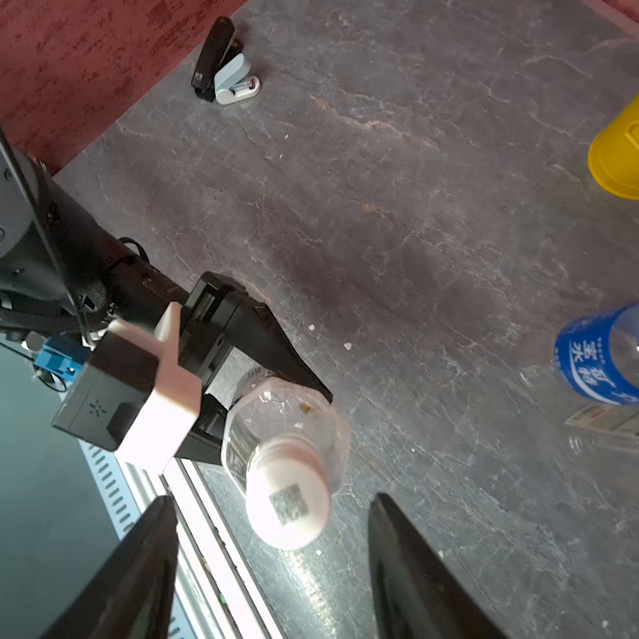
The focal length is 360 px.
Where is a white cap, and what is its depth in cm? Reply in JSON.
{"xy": [285, 480], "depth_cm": 12.3}
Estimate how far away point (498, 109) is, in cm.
44.1
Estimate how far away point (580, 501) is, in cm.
34.8
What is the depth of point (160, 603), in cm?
8.5
